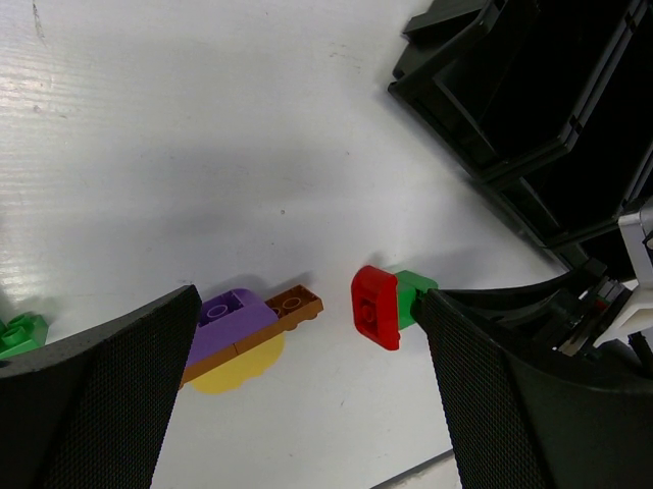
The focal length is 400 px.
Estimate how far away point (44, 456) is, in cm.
6.9
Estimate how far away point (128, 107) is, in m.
0.21
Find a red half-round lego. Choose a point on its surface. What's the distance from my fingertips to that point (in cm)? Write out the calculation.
Where the fingertips would meet: pixel (309, 294), depth ≈ 14.9 cm
Red half-round lego: pixel (372, 284), depth ≈ 29.5 cm
Forward = object depth − fingertip depth = 29.5 − 14.9 = 14.6 cm
Right of the fingertips ≈ 4.1 cm
Down from the fingertips ≈ 1.0 cm
Distance = √(forward² + right² + down²) = √(14.6² + 4.1² + 1.0²) = 15.2 cm
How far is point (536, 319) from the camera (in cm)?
22.3
